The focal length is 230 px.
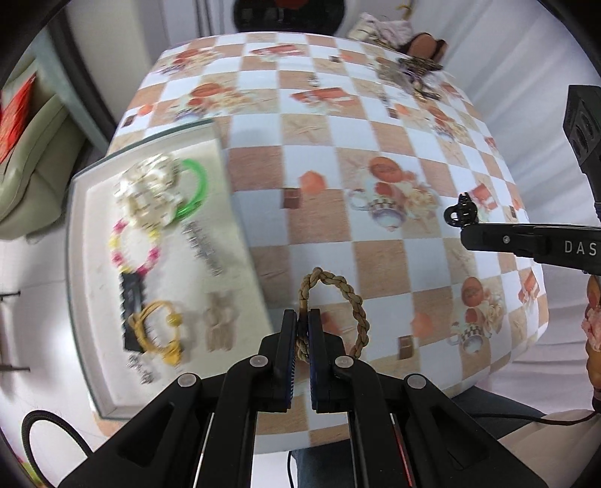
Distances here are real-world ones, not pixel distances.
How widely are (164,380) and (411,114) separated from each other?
20.63 inches

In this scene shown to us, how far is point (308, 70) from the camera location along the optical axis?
0.317m

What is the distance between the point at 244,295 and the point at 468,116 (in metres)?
0.614

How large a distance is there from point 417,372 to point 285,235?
214 mm

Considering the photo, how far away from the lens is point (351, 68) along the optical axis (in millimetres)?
339

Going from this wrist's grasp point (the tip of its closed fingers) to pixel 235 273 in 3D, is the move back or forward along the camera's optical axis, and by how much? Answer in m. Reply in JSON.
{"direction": "forward", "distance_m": 0.086}

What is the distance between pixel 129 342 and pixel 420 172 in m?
0.418

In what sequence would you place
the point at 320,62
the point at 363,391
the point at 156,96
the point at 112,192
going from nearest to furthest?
1. the point at 363,391
2. the point at 112,192
3. the point at 156,96
4. the point at 320,62

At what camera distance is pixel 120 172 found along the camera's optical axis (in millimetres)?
220

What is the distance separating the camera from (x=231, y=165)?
24.7cm

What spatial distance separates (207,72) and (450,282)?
508mm

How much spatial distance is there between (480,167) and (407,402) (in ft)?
1.530

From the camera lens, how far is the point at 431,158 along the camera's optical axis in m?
0.302

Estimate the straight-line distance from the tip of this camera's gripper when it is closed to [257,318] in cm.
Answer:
9.3

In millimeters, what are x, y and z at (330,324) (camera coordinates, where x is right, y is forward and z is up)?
(27, 221, -67)

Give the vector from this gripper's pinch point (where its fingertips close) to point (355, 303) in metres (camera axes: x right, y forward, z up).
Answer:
(0.031, 0.001, 0.007)

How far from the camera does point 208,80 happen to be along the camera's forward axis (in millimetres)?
281

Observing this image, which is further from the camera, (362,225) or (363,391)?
(362,225)

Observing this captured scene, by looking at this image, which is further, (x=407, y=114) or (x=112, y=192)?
(x=407, y=114)

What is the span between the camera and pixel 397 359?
8.61 inches

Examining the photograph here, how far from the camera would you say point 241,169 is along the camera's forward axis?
24.8 cm

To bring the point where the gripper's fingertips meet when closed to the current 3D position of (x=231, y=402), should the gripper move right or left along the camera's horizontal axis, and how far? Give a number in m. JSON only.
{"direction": "left", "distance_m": 0.022}

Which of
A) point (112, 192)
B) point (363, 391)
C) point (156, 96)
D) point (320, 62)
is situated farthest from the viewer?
point (320, 62)

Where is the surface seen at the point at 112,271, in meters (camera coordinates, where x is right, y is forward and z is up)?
(-0.209, 0.191, -0.017)

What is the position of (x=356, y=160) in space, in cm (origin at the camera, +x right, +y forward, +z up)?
(6.8, 27.4, 12.3)

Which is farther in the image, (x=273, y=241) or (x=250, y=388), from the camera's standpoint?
(x=273, y=241)

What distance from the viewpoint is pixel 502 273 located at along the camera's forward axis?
10.83 inches
